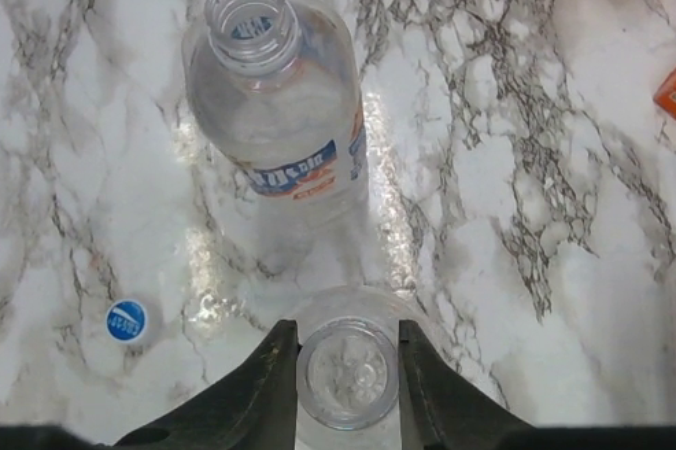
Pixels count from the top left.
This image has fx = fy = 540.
toward the labelled bottle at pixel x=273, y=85, the camera-relative depth direction for the blue bottle cap at pixel x=126, y=316: closer
The vertical direction in the picture that takes the labelled bottle to the blue bottle cap at pixel x=126, y=316 is down.
Left/right direction to push the blue bottle cap at pixel x=126, y=316 to the labelled bottle: right.
